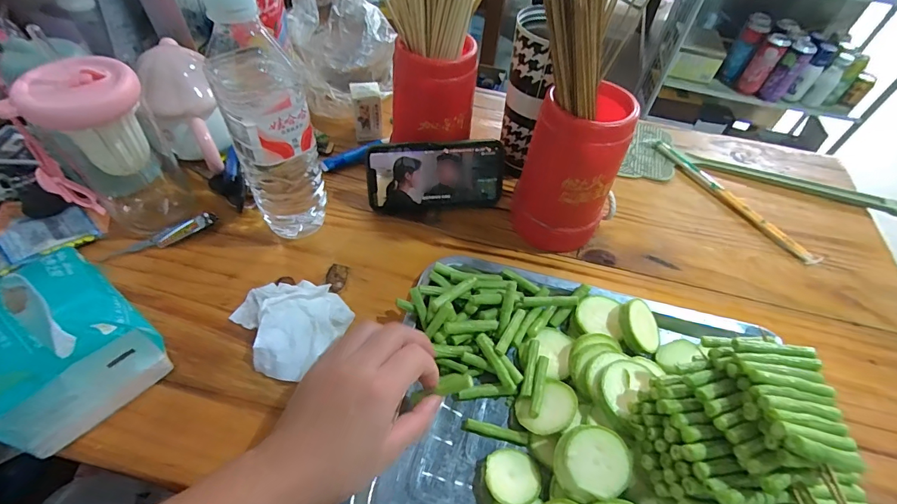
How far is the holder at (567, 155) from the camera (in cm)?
40.8
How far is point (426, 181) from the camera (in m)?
0.448
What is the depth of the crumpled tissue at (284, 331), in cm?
36.2
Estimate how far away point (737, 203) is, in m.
0.503
